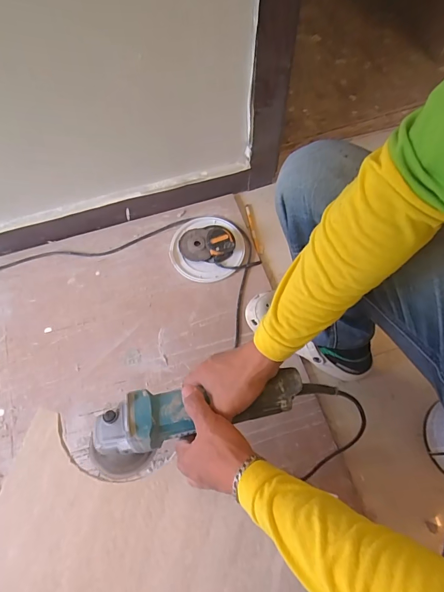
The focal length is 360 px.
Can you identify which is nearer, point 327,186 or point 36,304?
point 327,186

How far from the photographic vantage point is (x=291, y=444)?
26.62 inches

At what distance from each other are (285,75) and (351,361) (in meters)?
0.546

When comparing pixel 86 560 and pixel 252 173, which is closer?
pixel 86 560

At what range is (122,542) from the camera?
44.7 cm

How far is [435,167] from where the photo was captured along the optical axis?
276 millimetres

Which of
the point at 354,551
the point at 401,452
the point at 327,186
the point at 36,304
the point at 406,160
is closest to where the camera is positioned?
the point at 354,551

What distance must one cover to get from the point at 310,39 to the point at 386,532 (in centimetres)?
134.5

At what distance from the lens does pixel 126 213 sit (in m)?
0.864

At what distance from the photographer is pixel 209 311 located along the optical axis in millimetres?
793

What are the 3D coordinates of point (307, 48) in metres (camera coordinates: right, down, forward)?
(0.270, -0.780, 1.149)

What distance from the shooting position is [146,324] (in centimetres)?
78.6

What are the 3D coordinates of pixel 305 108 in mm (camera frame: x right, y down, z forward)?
(244, -547, 1064)

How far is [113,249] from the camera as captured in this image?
2.843ft

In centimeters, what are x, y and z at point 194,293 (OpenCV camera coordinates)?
(-6.2, -0.5, 81.0)

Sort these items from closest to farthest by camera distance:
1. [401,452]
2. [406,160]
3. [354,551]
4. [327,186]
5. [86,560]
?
[354,551], [406,160], [327,186], [86,560], [401,452]

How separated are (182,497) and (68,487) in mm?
145

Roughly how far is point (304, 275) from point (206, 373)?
0.168m

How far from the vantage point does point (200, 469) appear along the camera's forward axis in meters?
0.387

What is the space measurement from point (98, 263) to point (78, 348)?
0.207 metres

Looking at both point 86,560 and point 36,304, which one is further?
point 36,304

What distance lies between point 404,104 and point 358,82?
165 millimetres

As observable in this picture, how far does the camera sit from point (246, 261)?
2.729 ft
